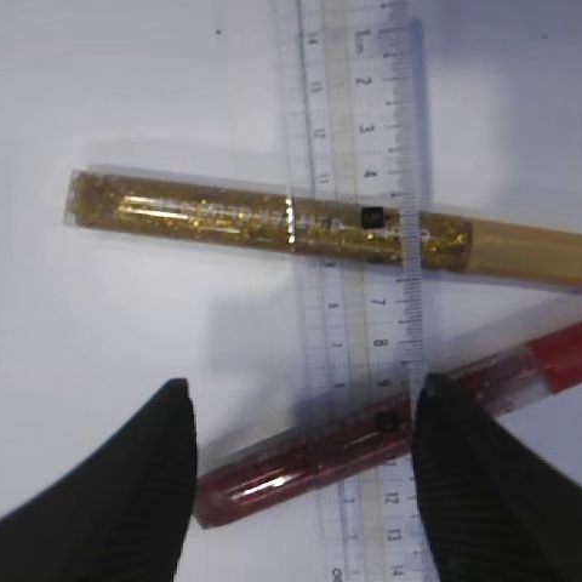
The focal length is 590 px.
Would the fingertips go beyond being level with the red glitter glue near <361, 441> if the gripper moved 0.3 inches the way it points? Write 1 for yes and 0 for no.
0
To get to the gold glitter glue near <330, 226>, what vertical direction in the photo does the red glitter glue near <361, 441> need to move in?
up
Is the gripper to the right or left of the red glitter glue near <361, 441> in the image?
left
